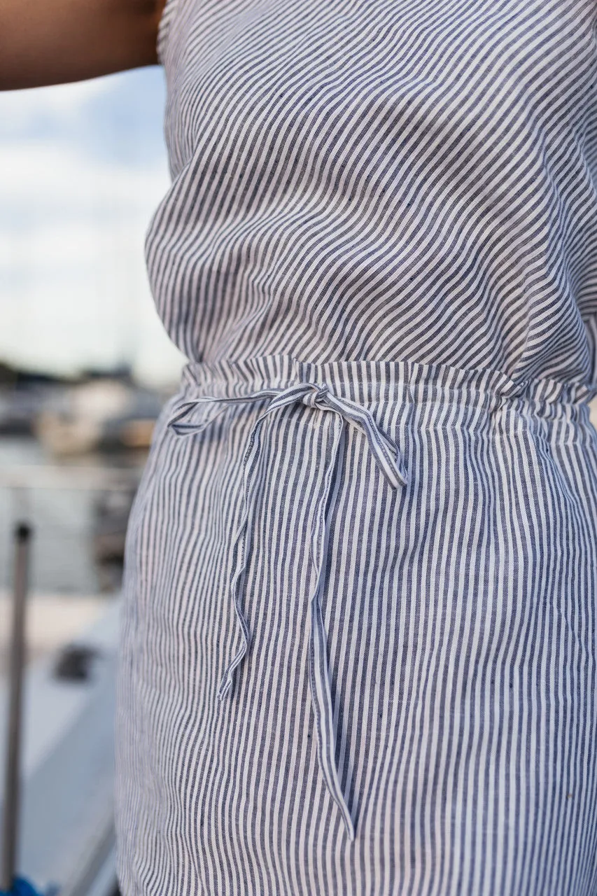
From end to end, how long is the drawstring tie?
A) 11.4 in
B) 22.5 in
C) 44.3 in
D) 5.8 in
A
